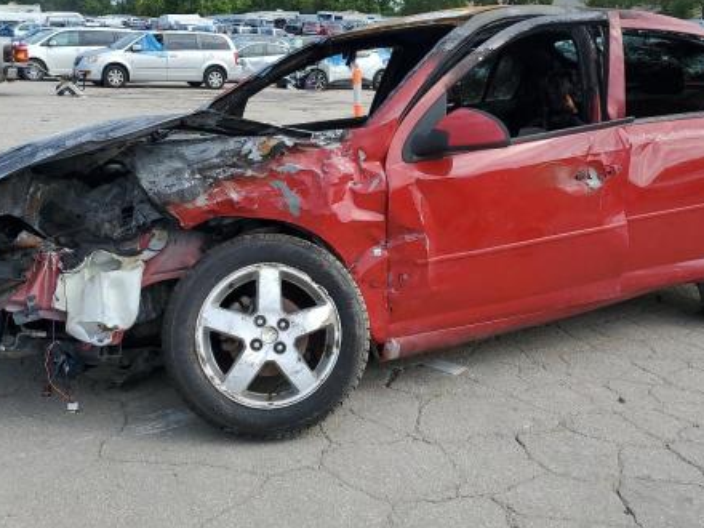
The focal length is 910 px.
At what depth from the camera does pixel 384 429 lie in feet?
12.1

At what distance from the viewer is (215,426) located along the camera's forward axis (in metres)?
3.46

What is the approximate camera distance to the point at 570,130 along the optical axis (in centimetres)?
418

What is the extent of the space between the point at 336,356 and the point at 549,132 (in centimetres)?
148

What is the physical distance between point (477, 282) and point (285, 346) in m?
0.93

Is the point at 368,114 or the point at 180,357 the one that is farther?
the point at 368,114

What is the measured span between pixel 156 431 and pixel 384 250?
1169 millimetres

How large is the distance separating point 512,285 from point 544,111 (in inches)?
45.8

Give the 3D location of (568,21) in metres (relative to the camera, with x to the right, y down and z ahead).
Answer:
(1.04, -1.17, 4.36)

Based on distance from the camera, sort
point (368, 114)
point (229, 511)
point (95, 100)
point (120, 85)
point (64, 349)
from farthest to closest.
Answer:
1. point (120, 85)
2. point (95, 100)
3. point (368, 114)
4. point (64, 349)
5. point (229, 511)

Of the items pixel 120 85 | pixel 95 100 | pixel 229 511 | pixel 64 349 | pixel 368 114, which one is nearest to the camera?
pixel 229 511

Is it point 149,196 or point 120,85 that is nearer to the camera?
point 149,196

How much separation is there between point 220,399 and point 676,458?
176 cm

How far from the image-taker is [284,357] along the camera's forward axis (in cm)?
350

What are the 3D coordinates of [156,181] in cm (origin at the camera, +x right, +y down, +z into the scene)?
(-75, -31, 347)

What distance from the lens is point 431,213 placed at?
376cm

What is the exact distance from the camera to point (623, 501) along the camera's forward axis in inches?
123

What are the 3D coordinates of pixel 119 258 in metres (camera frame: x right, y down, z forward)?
(-0.89, -0.02, 3.49)

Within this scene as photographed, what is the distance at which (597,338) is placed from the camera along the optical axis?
191 inches

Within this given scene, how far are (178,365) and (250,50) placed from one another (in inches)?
1068

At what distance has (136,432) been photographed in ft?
11.8

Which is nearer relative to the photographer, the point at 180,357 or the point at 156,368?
the point at 180,357

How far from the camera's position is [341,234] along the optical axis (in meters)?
3.62
